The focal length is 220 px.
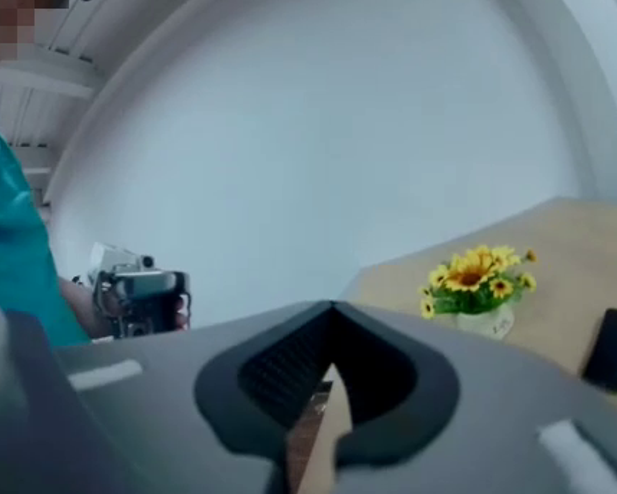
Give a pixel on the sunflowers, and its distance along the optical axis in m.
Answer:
(482, 281), 0.281 m

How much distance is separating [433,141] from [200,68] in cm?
134.3

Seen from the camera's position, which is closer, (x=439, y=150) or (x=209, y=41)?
(x=439, y=150)

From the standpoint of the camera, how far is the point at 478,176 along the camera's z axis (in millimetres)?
708

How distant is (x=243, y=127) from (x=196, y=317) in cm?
127.7

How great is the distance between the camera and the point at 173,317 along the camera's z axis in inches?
12.39

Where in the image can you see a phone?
[614,349]

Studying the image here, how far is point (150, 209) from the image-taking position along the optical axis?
135.3 centimetres

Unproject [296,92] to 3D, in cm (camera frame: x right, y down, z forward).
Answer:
(-6.7, -69.7, 83.9)

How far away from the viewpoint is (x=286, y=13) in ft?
2.366

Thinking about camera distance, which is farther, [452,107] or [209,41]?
[209,41]

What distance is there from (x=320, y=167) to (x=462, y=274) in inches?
29.08

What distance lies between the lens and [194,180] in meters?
1.153

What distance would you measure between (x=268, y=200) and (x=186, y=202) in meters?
0.571

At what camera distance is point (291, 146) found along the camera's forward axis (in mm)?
921

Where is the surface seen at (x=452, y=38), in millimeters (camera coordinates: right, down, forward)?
(618, -884, 547)

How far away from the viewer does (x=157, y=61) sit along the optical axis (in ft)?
3.417

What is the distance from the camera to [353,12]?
63.4cm

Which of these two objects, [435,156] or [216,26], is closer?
[435,156]
